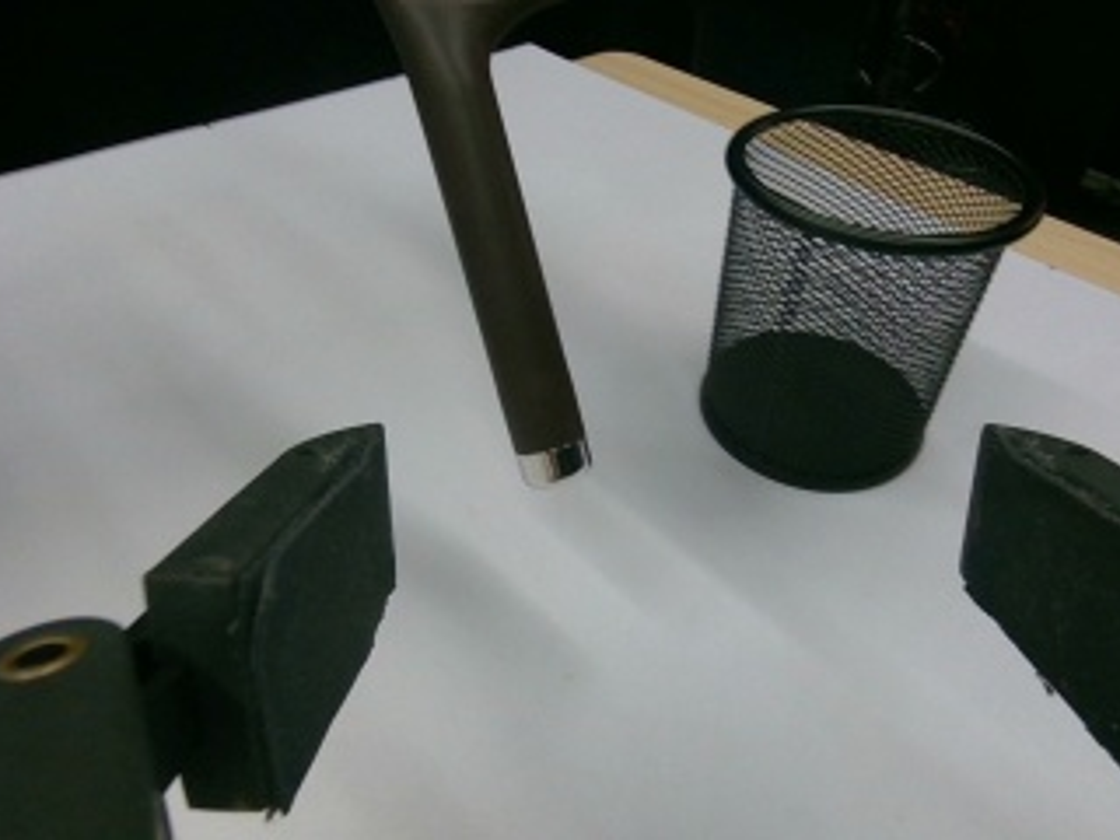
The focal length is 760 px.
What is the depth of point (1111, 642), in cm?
7.0
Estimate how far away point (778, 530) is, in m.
0.245
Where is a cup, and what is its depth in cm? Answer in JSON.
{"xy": [887, 201], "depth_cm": 25.7}
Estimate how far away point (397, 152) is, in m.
0.430
